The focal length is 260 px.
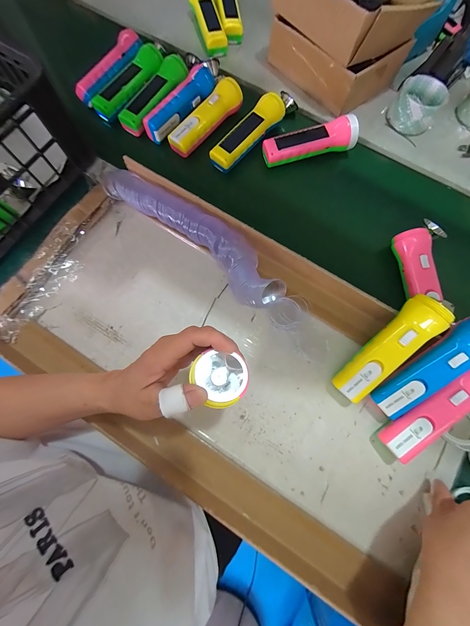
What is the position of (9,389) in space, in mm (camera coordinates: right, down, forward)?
(-240, 82, 275)

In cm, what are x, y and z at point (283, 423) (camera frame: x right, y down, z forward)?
(6.7, 15.3, 35.5)

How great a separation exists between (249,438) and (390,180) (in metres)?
0.531

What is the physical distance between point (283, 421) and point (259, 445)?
0.147 feet

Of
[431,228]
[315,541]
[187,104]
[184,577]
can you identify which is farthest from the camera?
[187,104]

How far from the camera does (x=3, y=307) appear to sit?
1.250ft

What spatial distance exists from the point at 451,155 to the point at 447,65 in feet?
0.598

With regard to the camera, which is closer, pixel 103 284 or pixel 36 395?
pixel 36 395

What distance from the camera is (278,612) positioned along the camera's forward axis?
0.890 metres

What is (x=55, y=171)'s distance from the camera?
419 mm

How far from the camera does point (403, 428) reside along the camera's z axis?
1.060 feet

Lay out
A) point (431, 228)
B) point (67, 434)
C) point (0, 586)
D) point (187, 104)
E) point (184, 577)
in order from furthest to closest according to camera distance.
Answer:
point (187, 104) → point (431, 228) → point (67, 434) → point (184, 577) → point (0, 586)

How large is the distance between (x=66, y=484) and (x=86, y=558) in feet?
0.190

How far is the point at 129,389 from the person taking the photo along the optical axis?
0.227 m

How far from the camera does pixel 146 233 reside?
427 millimetres

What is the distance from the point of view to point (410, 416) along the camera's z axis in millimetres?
326

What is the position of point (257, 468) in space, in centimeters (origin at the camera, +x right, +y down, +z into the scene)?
(3.0, 20.7, 34.1)

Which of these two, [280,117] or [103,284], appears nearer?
[103,284]

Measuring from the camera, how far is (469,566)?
0.749ft

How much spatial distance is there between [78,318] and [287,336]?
1.037 feet

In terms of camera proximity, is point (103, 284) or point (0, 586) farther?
point (103, 284)

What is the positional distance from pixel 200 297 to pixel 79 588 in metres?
0.312

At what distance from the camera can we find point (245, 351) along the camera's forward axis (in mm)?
375
